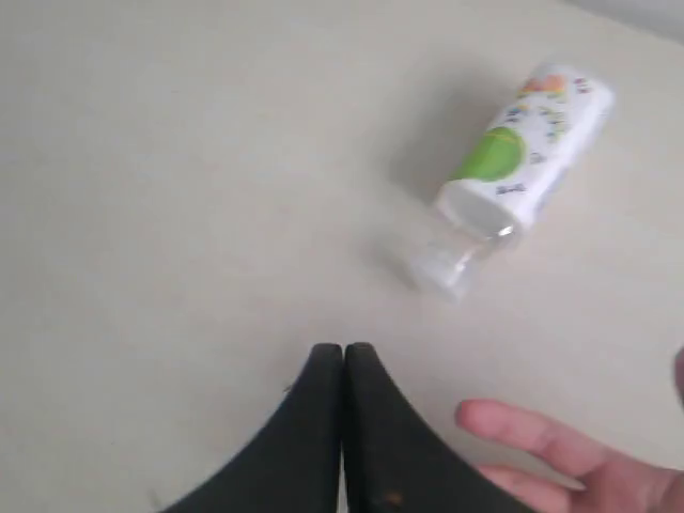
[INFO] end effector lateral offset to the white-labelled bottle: 94 millimetres to the right
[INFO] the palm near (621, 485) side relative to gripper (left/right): right
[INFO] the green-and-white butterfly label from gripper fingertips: 271 millimetres
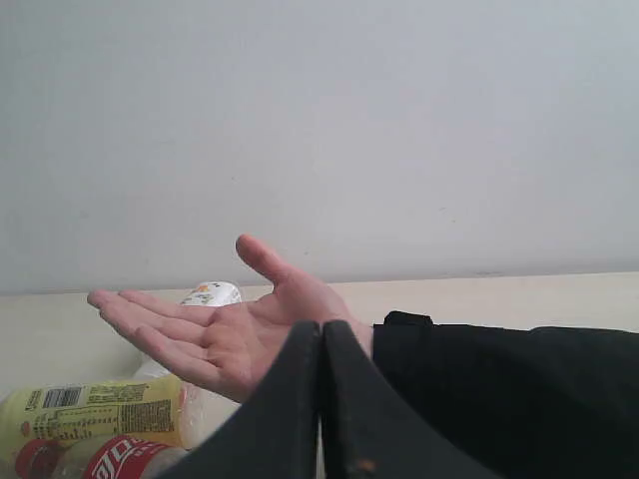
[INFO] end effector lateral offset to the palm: 53 millimetres to the left
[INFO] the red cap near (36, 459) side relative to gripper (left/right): left
